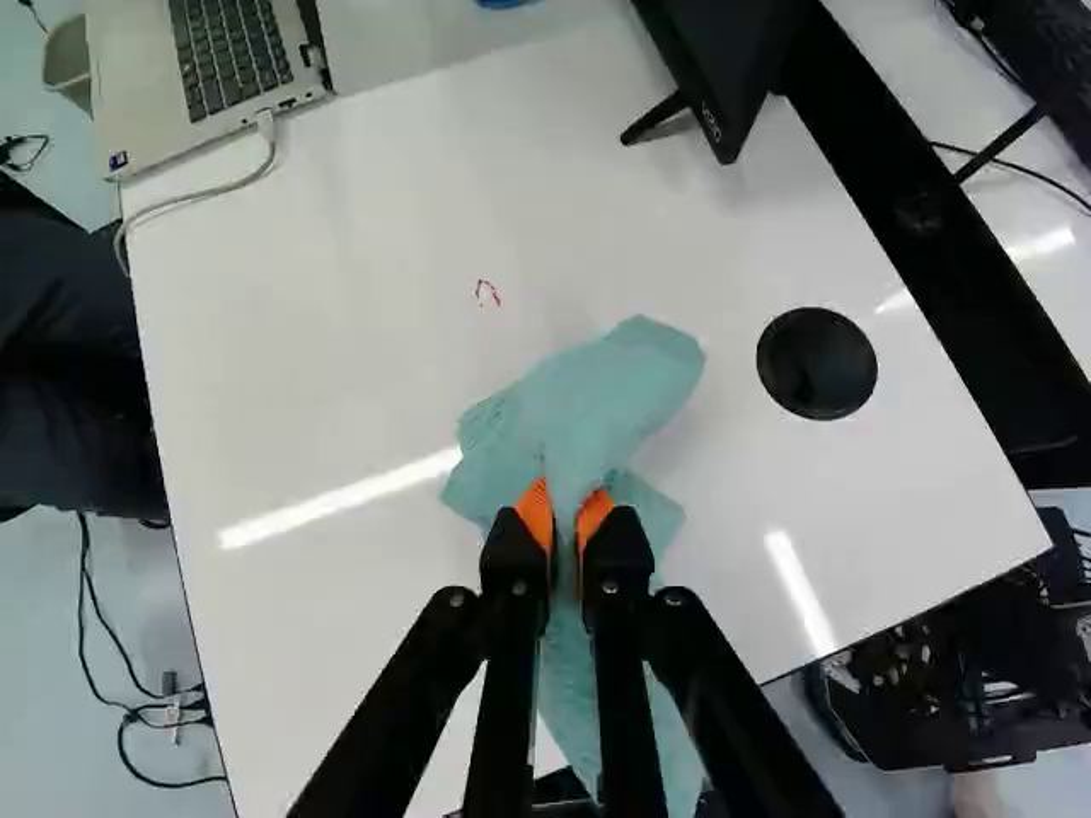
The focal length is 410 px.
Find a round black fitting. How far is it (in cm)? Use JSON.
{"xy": [819, 363], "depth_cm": 30.8}
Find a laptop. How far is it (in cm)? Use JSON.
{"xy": [220, 67], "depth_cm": 36.7}
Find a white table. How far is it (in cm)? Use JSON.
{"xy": [340, 374], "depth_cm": 31.7}
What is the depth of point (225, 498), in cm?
30.0
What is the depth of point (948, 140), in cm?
33.8
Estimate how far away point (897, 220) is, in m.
0.337
